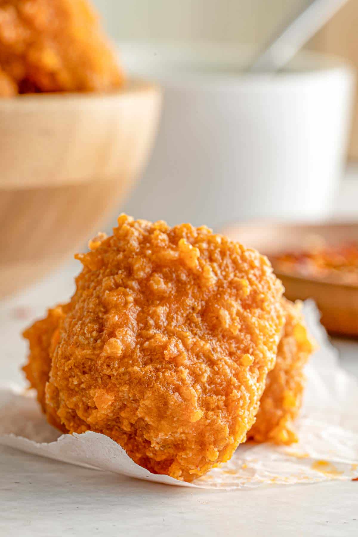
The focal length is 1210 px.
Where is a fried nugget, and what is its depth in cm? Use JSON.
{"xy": [166, 346], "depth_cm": 27.3}
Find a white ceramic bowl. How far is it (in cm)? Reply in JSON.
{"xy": [242, 135], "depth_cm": 45.9}
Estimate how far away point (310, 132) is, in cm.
46.8
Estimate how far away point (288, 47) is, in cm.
48.3
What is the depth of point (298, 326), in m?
0.294
